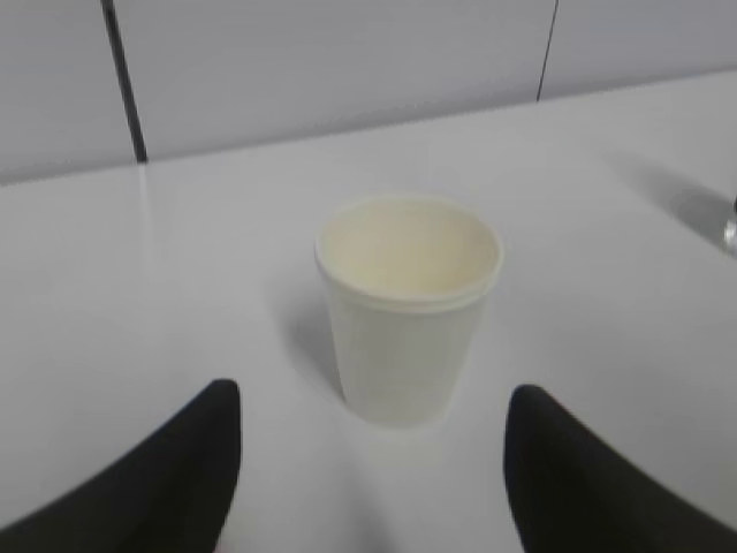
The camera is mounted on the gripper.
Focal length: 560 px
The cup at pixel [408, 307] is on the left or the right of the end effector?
Right
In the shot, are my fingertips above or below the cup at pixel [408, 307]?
Below
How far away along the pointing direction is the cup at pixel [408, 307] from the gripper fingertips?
6.7 cm
